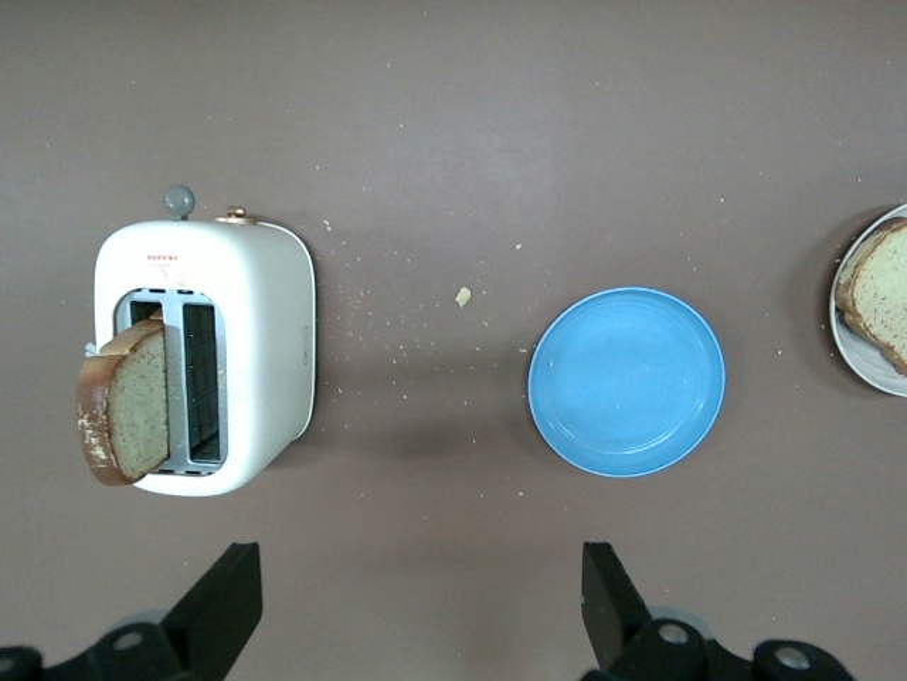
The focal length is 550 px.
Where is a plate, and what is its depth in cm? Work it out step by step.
Position in the image: (628, 365)
Opposite edges: (529, 382), (724, 382)
Span in pixels = 724 - 529 = 195 px
Actual span ≈ 19.7 cm
Depth = focal length × actual span / span in pixels = 550 × 19.7 / 195 = 55.6 cm
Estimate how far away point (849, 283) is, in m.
0.513
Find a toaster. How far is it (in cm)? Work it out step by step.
Position in the image: (228, 280)
Opposite edges: (204, 222), (204, 495)
Span in pixels = 495 - 222 = 273 px
Actual span ≈ 21.8 cm
Depth = focal length × actual span / span in pixels = 550 × 21.8 / 273 = 43.9 cm
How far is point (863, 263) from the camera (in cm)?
50.5
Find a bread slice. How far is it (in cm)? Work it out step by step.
Position in the image: (124, 432)
Opposite edges: (119, 334), (125, 484)
Span in pixels = √((125 - 119)² + (484 - 334)²) = 150 px
Actual span ≈ 10.7 cm
Depth = focal length × actual span / span in pixels = 550 × 10.7 / 150 = 39.2 cm
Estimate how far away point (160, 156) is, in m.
0.554
